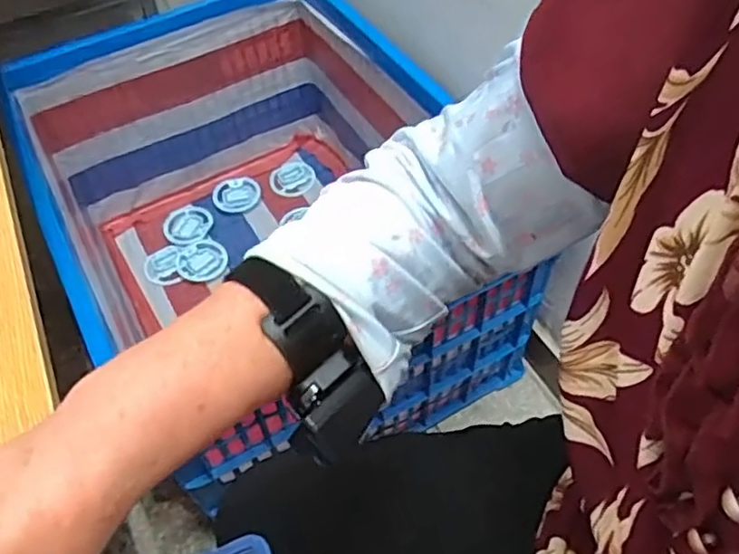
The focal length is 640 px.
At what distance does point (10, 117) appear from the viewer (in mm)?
1158

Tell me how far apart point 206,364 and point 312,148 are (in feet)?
4.42

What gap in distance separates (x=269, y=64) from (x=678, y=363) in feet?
4.30

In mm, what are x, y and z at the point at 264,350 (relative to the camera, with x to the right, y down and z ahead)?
(-49, 35, 304)

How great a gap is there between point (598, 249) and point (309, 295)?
13.7 cm

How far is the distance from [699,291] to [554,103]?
0.349 ft

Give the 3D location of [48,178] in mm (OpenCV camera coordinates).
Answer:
(-588, -180, 1180)

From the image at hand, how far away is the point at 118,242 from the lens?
57.77 inches

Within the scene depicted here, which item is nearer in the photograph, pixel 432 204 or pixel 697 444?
pixel 697 444

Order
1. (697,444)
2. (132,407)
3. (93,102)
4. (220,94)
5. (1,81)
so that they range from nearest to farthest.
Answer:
1. (697,444)
2. (132,407)
3. (1,81)
4. (93,102)
5. (220,94)

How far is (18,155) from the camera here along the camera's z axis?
113.7cm

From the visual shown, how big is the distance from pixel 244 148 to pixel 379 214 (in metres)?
1.25

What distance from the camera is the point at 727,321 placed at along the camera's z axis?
0.20m

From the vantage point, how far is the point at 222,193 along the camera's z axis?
59.56 inches

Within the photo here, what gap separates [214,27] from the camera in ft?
4.13

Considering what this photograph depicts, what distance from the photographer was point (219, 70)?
1.34 metres

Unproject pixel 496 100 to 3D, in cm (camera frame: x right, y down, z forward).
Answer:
(6.0, -8.4, 30.5)

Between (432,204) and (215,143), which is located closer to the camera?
(432,204)

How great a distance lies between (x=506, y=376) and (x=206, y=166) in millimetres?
829

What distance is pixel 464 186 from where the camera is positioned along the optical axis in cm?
32.8

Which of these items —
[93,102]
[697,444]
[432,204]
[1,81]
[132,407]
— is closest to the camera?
[697,444]

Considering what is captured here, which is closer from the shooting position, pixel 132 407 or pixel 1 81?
pixel 132 407

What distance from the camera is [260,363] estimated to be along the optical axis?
30.1 centimetres
